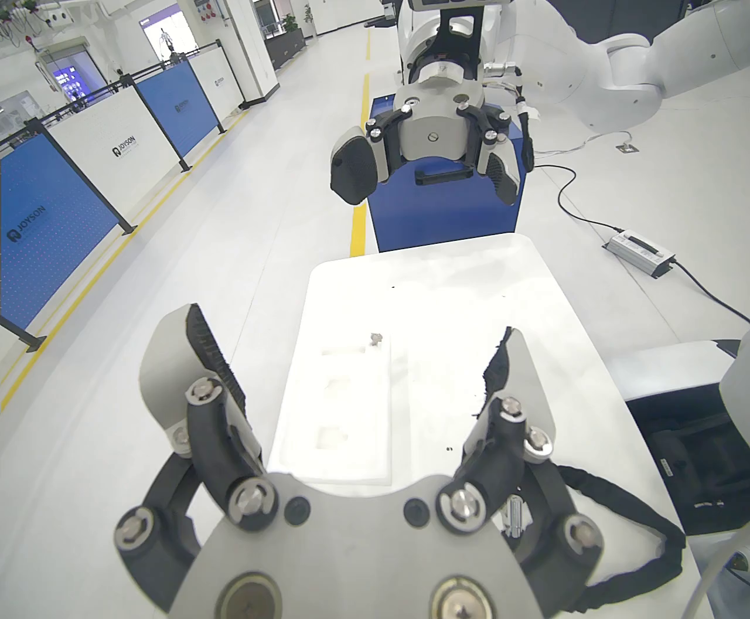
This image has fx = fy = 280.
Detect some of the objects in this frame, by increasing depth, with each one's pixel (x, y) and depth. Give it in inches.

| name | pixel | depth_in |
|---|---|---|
| small metal part | [456, 597] | 1.7 |
| small metal part | [254, 595] | 1.8 |
| small metal part | [464, 511] | 2.1 |
| small metal part | [416, 513] | 2.2 |
| small metal part | [581, 533] | 2.2 |
| small metal part | [297, 509] | 2.2 |
| small metal part | [538, 445] | 2.9 |
| small metal part | [204, 390] | 3.4 |
| blue partition panel | [405, 214] | 30.8 |
| silver power adapter | [655, 259] | 46.8 |
| white partition panel | [115, 142] | 107.4 |
| blue partition panel | [174, 95] | 137.5 |
| white partition panel | [211, 68] | 165.6 |

